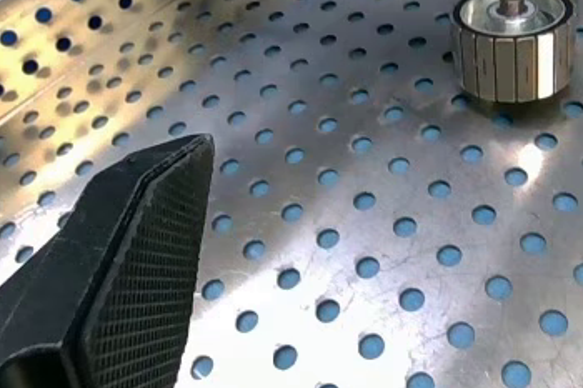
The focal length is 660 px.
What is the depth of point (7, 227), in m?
0.208
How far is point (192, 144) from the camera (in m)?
0.096
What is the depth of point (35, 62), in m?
0.250
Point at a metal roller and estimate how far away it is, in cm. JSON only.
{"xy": [513, 34], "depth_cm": 17.5}
